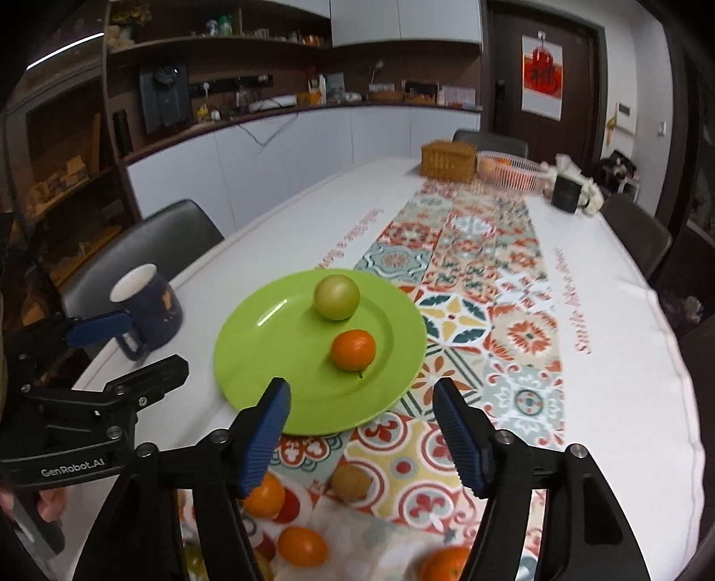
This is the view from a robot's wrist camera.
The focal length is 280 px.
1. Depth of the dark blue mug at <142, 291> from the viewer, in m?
Looks like 0.248 m.
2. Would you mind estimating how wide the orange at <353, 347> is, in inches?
1.6 in or so.
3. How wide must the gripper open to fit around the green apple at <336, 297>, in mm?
Roughly 49 mm.
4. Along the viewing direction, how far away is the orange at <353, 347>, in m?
Roughly 0.240 m from the viewpoint.
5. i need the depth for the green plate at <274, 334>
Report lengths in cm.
It's about 29.7 cm away.
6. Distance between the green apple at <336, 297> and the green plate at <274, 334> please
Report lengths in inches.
Close to 3.2 in.
